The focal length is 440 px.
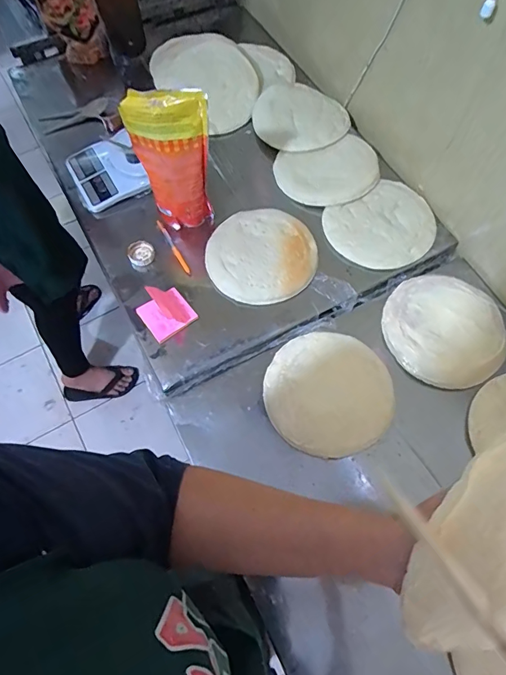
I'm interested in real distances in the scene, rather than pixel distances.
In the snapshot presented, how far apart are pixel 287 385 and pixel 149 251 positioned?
14.06 inches

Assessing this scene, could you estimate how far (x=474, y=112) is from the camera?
687 millimetres

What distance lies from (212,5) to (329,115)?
52.8cm

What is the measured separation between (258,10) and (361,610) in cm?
137.0

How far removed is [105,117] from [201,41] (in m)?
0.32

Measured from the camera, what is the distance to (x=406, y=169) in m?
0.87

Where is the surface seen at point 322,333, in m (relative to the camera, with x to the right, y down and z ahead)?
(0.115, -0.007, 0.734)

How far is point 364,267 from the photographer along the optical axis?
2.570 feet

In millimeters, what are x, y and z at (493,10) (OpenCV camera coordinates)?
(312, -423, 568)

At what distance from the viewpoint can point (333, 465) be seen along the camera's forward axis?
2.145ft

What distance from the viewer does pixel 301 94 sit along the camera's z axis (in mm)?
939

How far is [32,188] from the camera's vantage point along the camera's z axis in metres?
1.02

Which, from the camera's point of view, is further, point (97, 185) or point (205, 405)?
point (97, 185)

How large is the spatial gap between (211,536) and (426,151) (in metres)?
0.77

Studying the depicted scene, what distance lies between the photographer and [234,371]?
723 mm

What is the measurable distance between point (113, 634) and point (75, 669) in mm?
34

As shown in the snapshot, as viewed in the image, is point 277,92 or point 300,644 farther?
point 277,92

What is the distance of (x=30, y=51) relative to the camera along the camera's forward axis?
100.7 cm

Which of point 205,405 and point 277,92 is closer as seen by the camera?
point 205,405

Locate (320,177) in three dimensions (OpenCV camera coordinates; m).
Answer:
(0.131, -0.311, 0.856)

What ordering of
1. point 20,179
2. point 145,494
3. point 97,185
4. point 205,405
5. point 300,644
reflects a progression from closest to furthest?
point 145,494 → point 300,644 → point 205,405 → point 97,185 → point 20,179

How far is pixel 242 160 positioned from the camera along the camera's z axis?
0.92 m

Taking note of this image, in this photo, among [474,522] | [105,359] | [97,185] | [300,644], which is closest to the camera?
[474,522]
